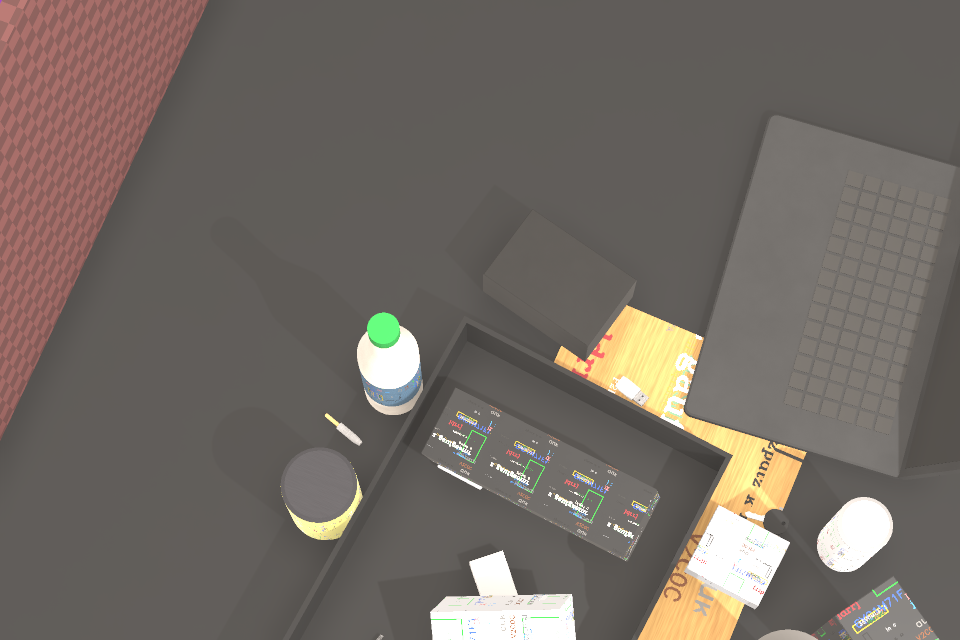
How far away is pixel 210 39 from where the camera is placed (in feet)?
7.46

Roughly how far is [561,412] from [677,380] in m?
0.12

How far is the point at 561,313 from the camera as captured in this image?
2.12 m

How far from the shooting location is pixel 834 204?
2.21 metres

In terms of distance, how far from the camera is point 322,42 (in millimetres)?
2271

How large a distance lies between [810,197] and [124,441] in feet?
2.48

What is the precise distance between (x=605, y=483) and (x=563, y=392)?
0.16 metres

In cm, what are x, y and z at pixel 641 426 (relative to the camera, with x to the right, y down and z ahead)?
(16.3, 10.8, 213.1)

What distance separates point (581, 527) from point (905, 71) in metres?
0.63

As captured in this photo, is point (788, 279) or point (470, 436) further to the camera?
point (788, 279)

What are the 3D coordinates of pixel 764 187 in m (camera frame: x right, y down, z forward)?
(0.298, -0.139, 2.212)

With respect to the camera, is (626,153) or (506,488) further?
(626,153)

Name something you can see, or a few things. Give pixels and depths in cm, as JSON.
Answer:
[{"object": "box", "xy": [737, 557], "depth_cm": 209.4}, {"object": "plug", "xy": [345, 430], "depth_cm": 215.0}]

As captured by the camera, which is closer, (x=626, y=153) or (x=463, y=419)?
(x=463, y=419)

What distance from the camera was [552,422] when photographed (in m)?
2.15

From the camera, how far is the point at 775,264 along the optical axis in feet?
7.18

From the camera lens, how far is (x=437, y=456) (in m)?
2.06

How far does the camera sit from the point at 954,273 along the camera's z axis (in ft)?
7.16
